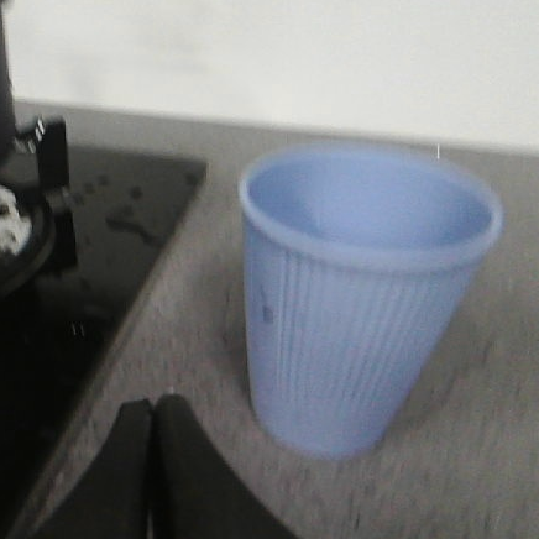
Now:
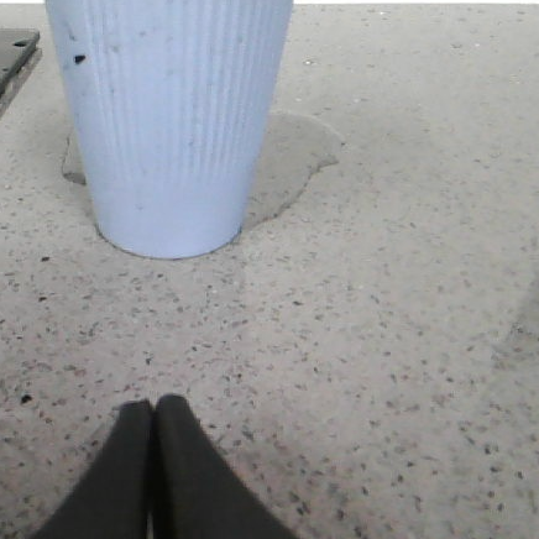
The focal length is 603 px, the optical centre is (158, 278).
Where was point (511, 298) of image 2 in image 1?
out of view
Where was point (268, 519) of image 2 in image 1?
on the gripper
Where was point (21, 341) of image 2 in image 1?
hidden
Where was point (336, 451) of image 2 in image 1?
out of view
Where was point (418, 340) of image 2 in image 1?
out of view
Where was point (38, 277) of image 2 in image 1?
hidden
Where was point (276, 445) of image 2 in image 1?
out of view
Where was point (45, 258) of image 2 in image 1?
hidden
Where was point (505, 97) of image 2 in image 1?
out of view
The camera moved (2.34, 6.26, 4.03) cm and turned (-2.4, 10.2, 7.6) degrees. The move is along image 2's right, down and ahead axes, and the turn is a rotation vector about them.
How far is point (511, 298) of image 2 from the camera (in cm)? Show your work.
In image 1: out of view, so can't triangulate
Estimated depth ~ 19.6 cm
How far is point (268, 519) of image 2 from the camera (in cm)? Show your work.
In image 1: it moves with the camera, so can't triangulate
Estimated depth ~ 7.4 cm
